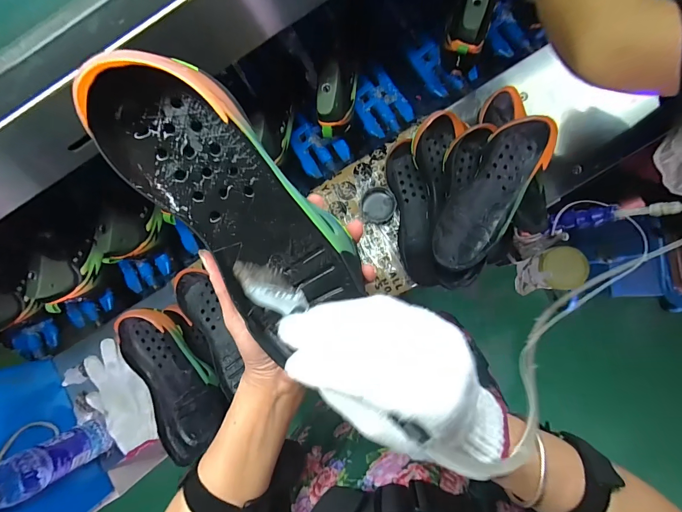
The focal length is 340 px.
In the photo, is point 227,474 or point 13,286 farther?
point 13,286

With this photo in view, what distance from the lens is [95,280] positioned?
0.64m

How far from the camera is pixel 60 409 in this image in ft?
2.08

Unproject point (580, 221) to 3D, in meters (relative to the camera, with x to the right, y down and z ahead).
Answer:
(0.336, -0.048, 0.478)

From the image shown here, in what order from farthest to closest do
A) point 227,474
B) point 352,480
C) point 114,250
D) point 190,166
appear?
1. point 114,250
2. point 352,480
3. point 227,474
4. point 190,166

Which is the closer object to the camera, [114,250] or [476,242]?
[476,242]

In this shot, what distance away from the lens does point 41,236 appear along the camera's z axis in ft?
1.92

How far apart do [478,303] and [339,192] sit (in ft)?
2.57

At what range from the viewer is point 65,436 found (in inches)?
21.75

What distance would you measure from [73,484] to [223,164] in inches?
27.00

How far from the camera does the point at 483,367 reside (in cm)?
62.4

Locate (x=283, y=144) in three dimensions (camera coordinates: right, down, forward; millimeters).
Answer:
(-103, -200, 609)

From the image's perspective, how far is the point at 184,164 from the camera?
0.22 m

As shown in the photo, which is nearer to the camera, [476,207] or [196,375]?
[476,207]

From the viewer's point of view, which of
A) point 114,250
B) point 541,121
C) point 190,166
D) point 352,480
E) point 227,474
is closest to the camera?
point 190,166

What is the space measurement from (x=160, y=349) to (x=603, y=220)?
2.238 feet

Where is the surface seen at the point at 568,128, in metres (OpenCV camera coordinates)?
(0.421, -0.236, 0.633)

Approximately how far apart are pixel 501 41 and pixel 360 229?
0.64 metres

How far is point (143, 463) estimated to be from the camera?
2.213 feet

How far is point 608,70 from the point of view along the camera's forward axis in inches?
15.23

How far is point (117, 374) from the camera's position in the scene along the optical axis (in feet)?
2.06

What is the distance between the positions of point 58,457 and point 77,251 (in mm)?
333

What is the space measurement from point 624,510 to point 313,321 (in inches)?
10.63
